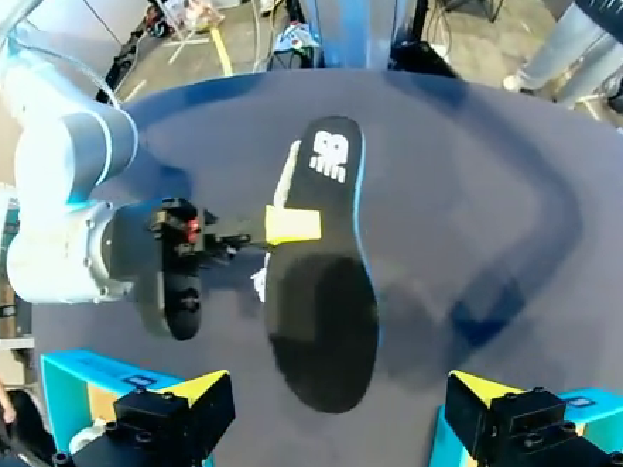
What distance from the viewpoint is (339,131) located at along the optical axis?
0.268 m

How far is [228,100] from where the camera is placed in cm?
58.9

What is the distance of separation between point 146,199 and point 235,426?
48.3 cm

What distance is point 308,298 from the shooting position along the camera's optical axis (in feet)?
0.708

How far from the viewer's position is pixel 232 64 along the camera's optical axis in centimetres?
160.7

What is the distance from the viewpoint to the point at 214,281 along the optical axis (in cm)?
50.3

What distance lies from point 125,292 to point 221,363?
0.917ft

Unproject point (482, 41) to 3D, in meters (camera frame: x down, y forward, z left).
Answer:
(-1.310, 1.426, -1.061)

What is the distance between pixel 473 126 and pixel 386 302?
0.383 metres

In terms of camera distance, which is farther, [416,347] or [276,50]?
[276,50]

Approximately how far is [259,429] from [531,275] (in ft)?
1.825

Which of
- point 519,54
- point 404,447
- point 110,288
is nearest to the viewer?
point 110,288

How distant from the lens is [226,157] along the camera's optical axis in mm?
554

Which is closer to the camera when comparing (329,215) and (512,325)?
(329,215)

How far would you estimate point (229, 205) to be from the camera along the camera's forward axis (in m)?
0.530

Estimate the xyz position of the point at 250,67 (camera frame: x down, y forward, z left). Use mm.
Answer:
(-1003, 1572, 381)

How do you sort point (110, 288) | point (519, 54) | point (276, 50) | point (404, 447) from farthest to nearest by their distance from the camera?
1. point (519, 54)
2. point (276, 50)
3. point (404, 447)
4. point (110, 288)

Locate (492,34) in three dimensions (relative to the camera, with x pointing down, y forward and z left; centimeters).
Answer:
(-143.0, 143.8, -117.6)

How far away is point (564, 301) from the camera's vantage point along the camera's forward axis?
1.298ft

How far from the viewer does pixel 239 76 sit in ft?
1.976

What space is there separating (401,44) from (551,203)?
3.255 feet

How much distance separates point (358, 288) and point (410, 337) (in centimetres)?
28.1

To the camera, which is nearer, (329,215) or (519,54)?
(329,215)
